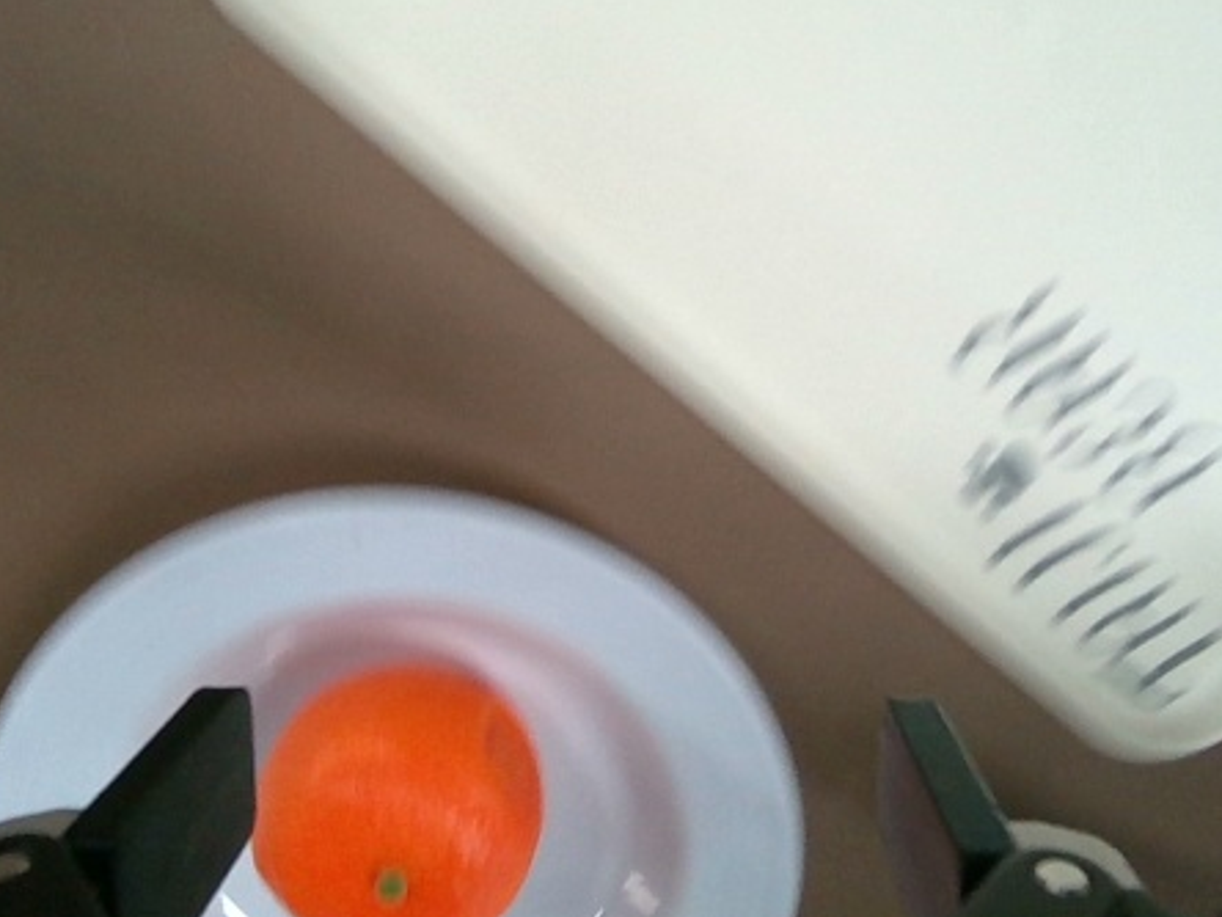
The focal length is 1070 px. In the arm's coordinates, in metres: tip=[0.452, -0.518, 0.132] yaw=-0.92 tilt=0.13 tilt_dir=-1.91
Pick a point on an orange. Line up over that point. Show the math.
Orange: pixel (403, 813)
Where the gripper would land: (563, 487)
Gap right in the image ≈ -0.038 m
Gap up in the image ≈ -0.055 m
Image right, in the arm's axes = (cos(yaw), sin(yaw)) = (cos(-0.92), sin(-0.92)) = (0.606, -0.796)
Image up, in the arm's axes = (-sin(yaw), cos(yaw)) = (0.796, 0.606)
Move = gap right * image right + gap up * image up = -0.038 * (0.606, -0.796) + (-0.055) * (0.796, 0.606) = (-0.067, -0.003) m
Goal = tip + move = (0.452, -0.518) + (-0.067, -0.003) = (0.385, -0.521) m
Length of the move = sqrt((-0.067)^2 + (-0.003)^2) = 0.067 m
Lined up before the move (within 0.02 m)? 0.067 >= 0.02, so no
